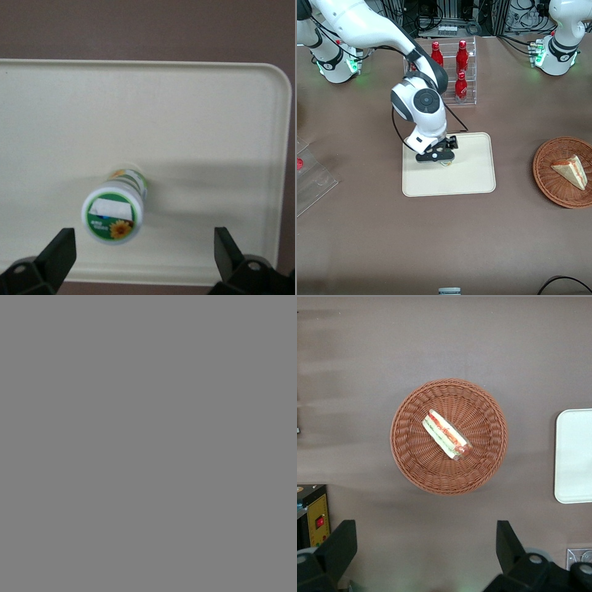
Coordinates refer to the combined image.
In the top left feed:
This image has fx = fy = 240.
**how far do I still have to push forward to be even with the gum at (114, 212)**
Approximately 17mm.

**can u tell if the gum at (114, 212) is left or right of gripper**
For the gum at (114, 212), it's left.

